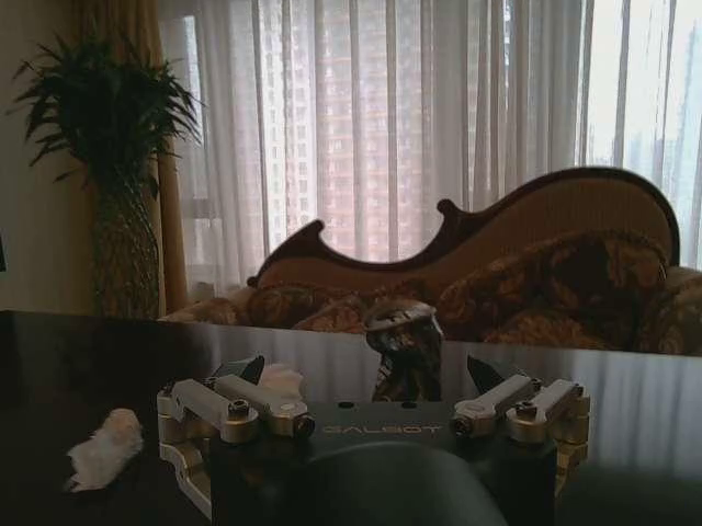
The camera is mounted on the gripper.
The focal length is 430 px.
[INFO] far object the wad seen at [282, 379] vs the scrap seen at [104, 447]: wad
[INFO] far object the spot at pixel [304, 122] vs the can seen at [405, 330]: spot at pixel [304, 122]
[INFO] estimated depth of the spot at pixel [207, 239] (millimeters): 2703
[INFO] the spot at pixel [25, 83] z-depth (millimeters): 2294
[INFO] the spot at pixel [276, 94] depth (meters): 2.411
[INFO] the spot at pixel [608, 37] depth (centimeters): 197.2
